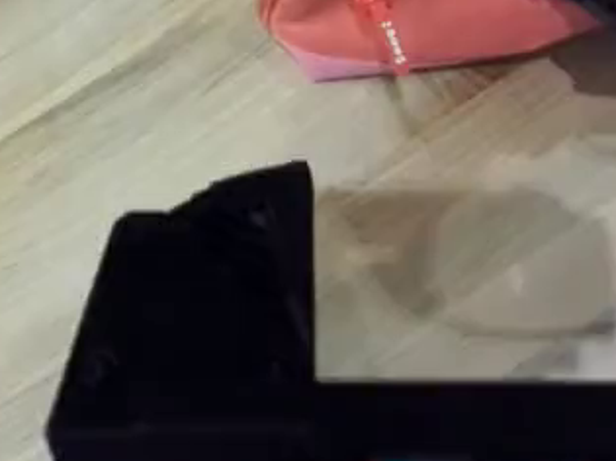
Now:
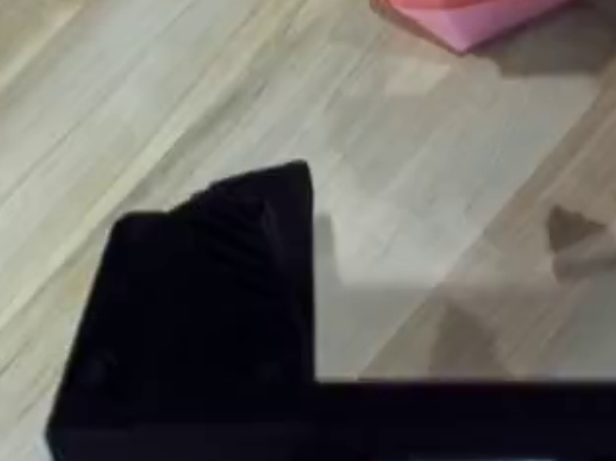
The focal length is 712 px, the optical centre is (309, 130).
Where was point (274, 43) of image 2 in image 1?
[181, 29]
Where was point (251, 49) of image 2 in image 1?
[162, 29]
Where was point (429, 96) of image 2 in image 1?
[282, 106]
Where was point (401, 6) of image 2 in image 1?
[277, 35]
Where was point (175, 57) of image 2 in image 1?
[103, 18]
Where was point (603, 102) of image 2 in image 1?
[405, 147]
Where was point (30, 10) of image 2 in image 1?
out of view
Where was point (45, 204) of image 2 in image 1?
out of view
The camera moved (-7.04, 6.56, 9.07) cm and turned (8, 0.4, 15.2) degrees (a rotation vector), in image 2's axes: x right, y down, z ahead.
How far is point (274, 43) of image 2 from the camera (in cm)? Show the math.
Match in image 1: (181, 29)
Lens distortion: small
With the camera's turn undone = (181, 29) rotated by (-8, -0.4, -15.2) degrees = (168, 165)
Shift in y = 165 - 43 = 122 px
Pixels from centre = 165 - 130 = 35 px
Depth = (focal length × move down - pixels from centre × move ahead) / shift = (712 × 6.56 - 35 × 9.07) / 122 = (4670.72 - 317.45) / 122 = 4353.27 / 122 = 35.7 cm
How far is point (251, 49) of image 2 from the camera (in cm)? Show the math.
Match in image 1: (162, 29)
Lens distortion: small
With the camera's turn undone = (162, 29) rotated by (-8, -0.4, -15.2) degrees = (150, 170)
Shift in y = 170 - 49 = 121 px
Pixels from centre = 170 - 130 = 40 px
Depth = (focal length × move down - pixels from centre × move ahead) / shift = (712 × 6.56 - 40 × 9.07) / 121 = (4670.72 - 362.8) / 121 = 4307.92 / 121 = 35.6 cm
